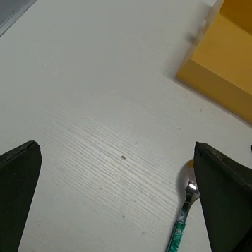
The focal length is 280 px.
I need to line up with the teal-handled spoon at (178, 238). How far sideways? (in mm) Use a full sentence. The lateral move that lines the hand up with the teal-handled spoon at (178, 238) is 76 millimeters right.
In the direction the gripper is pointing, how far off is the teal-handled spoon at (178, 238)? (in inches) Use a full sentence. Along where the gripper points, the separation between its tips and the teal-handled spoon at (178, 238) is 1.0 inches.
